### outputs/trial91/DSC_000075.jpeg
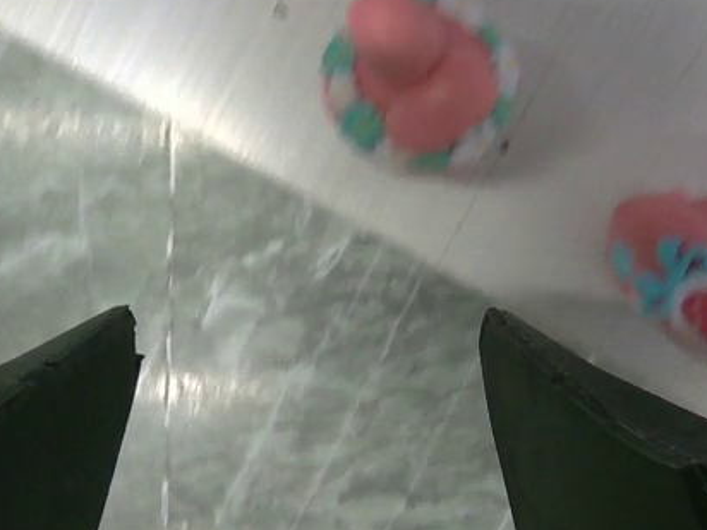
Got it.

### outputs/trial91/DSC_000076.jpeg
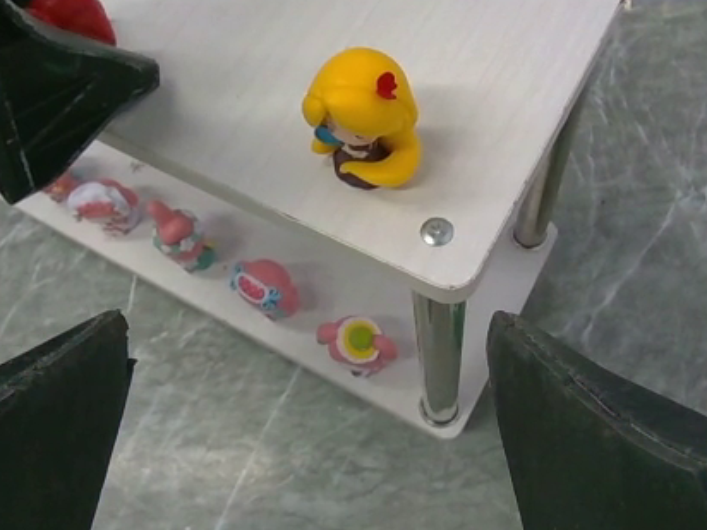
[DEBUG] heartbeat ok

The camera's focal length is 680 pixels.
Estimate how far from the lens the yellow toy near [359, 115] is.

~8.5 inches

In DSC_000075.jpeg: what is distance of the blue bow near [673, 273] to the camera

~5.9 inches

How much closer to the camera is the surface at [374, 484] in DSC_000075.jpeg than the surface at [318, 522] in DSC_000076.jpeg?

10.4 inches

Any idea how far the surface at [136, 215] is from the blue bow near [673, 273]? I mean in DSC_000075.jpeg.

~7.6 inches

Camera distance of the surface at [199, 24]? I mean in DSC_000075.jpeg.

~7.5 inches

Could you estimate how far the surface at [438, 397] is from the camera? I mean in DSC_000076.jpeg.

~17.2 inches

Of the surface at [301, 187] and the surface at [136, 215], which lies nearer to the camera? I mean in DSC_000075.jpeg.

the surface at [301, 187]

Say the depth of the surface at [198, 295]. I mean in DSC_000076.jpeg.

~22.3 inches

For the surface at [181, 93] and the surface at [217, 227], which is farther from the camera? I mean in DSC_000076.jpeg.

the surface at [217, 227]

